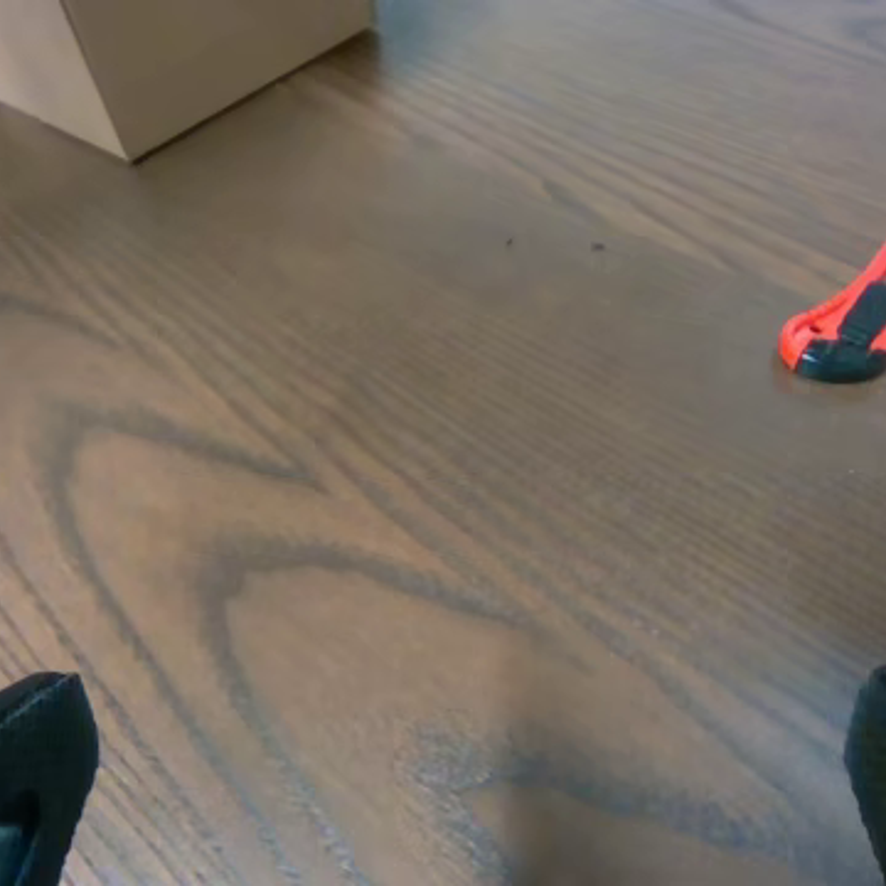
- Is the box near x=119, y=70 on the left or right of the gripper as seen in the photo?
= left
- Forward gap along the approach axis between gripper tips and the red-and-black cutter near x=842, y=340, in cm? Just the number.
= 20.3
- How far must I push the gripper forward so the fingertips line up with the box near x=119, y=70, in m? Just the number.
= 0.346
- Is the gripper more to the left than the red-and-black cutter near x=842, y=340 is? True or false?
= true
